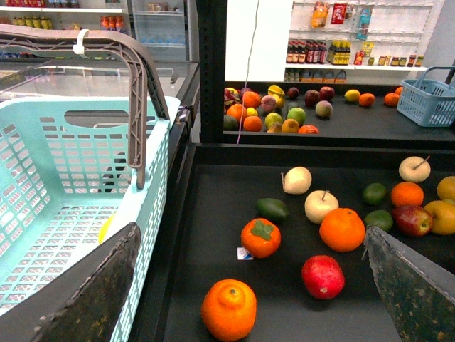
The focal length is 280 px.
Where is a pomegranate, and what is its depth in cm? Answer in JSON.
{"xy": [322, 276], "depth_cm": 51.4}
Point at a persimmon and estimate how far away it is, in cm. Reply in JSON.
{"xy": [261, 238], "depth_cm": 59.5}
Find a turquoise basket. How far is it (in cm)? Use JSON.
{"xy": [57, 179], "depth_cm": 51.2}
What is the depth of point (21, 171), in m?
0.449
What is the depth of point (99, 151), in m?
0.488
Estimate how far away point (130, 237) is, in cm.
9.1
